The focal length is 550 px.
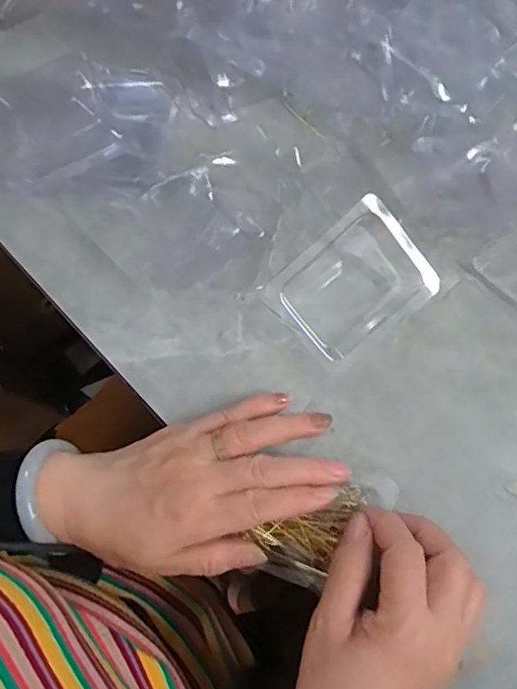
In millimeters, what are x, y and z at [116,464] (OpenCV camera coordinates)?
(-84, 71, 325)

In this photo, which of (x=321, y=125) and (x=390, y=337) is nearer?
(x=390, y=337)

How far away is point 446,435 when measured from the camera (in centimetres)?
34.5

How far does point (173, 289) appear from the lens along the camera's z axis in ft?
1.209

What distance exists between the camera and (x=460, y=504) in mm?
333

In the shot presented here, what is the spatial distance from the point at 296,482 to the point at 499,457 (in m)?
0.136

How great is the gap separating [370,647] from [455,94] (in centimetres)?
35.8

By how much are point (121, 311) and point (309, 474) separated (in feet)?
0.546

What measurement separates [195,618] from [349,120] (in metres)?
0.386

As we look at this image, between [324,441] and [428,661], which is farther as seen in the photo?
[324,441]

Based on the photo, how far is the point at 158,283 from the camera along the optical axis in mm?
369

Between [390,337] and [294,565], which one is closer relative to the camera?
[294,565]

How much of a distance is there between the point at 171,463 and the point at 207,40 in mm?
298

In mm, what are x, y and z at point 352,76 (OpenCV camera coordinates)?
(65, -186, 388)

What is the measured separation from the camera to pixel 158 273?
37.0 centimetres

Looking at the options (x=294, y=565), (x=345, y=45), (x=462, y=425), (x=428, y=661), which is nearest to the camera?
(x=428, y=661)

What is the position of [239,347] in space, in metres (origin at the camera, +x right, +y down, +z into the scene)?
(-0.012, 0.002, 0.362)

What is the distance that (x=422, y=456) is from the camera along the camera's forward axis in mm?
342

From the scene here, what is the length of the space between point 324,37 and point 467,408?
0.271 metres

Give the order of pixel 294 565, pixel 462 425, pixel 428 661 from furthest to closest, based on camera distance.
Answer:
pixel 462 425 > pixel 294 565 > pixel 428 661

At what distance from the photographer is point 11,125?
407 millimetres

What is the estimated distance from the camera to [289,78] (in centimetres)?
40.2

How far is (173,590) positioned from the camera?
16.27 inches
